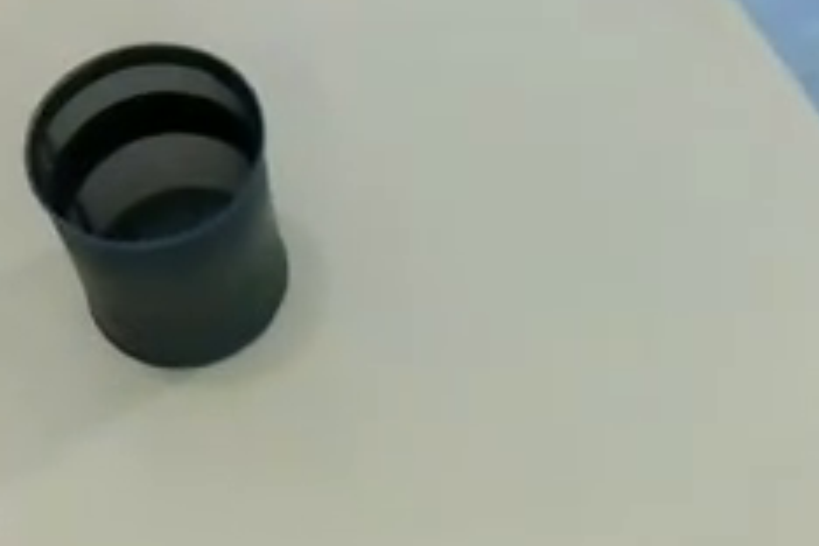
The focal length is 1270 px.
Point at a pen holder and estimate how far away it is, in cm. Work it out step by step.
Location: (145, 148)
Endpoints: (121, 49), (200, 365)
Size in pixels = √((200 - 121)² + (365 - 49)²) = 326 px
Real size ≈ 12.3 cm
Distance = focal length × real size / size in pixels = 1270 × 12.3 / 326 = 47.9 cm
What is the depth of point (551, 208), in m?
0.528
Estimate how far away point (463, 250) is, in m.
0.517
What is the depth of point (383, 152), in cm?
53.7
